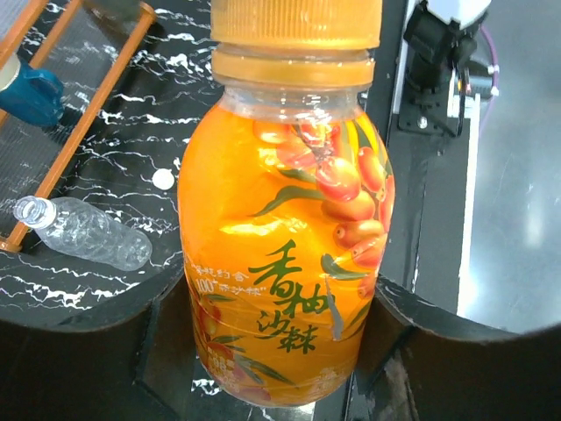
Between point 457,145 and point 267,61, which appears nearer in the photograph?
point 267,61

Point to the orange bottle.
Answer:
[280, 220]

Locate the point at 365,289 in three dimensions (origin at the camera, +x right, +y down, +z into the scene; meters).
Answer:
(0.023, 0.021, 0.094)

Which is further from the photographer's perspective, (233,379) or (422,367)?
(233,379)

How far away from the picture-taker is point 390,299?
3.67 inches

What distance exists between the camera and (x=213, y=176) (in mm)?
82

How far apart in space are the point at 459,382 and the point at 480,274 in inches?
18.61

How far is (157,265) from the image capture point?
52.2 cm

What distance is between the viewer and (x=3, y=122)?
25.02 inches

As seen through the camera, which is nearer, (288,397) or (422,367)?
(422,367)

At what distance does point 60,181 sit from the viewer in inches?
23.10

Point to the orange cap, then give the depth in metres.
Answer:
(297,21), 0.067 metres

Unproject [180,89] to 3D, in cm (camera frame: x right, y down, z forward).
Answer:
(-18.2, -22.1, 60.8)

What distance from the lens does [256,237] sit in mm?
81

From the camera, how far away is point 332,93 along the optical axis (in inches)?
3.03

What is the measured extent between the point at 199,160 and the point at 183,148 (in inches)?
20.38

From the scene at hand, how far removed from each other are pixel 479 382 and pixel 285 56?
0.224ft

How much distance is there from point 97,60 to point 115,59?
36 millimetres

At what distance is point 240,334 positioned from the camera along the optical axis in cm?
9.5
